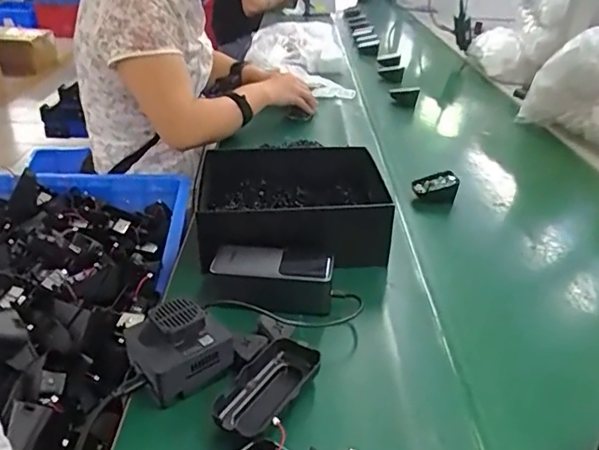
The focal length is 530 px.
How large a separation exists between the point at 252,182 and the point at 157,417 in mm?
382

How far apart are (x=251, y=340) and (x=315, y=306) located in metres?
0.09

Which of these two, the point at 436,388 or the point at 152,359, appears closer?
the point at 152,359

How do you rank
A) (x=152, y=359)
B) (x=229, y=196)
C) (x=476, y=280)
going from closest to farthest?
(x=152, y=359) < (x=229, y=196) < (x=476, y=280)

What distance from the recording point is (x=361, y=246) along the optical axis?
0.63m

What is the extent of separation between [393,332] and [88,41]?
0.74 meters

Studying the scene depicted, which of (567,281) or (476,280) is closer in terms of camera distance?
(567,281)

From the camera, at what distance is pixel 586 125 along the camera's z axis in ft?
3.59

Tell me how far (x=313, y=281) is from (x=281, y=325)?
59 mm

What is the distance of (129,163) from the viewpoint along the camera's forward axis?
104.7cm

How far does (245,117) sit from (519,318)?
0.81m

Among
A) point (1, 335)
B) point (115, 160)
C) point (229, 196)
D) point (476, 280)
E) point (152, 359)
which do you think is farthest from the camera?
point (476, 280)

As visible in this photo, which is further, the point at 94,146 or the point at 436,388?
the point at 94,146

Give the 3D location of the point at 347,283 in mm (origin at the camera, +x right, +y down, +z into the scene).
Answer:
(57, 69, 623)

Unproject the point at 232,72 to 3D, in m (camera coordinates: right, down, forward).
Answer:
(-0.162, -0.371, 1.285)

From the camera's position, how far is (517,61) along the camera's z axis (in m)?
1.55

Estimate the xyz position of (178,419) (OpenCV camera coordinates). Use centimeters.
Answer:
(-10.5, 16.9, 45.9)

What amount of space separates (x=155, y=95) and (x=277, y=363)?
0.60m

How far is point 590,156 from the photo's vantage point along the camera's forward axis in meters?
1.12

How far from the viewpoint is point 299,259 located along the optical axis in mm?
629

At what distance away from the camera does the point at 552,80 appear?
1138 millimetres

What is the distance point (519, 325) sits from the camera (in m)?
1.27

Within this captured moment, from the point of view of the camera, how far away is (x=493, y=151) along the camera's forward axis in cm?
134.0
